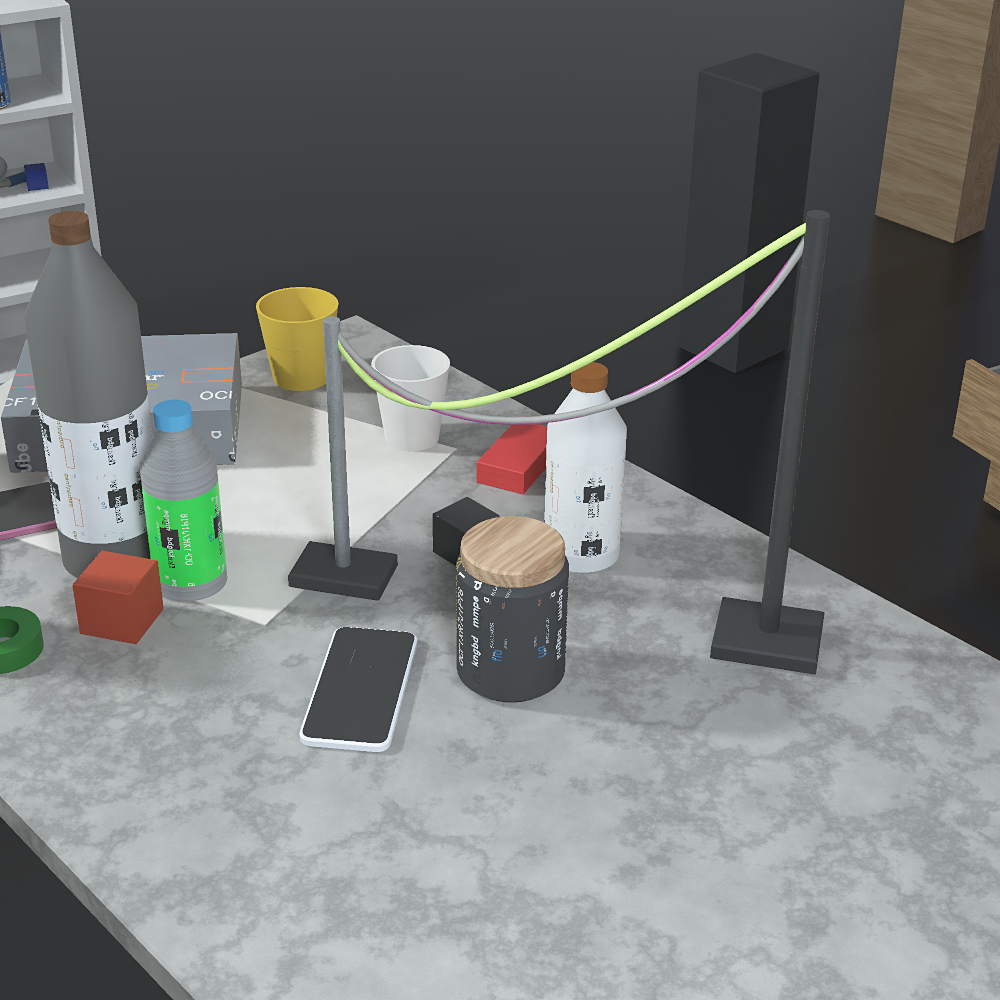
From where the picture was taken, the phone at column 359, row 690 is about 1.3 m away.
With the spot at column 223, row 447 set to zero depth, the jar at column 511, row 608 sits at -0.3 m.
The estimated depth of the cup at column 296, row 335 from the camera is 1.7 m.
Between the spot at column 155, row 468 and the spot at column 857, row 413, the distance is 2.0 m.
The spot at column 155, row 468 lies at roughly 1.3 m from the camera.
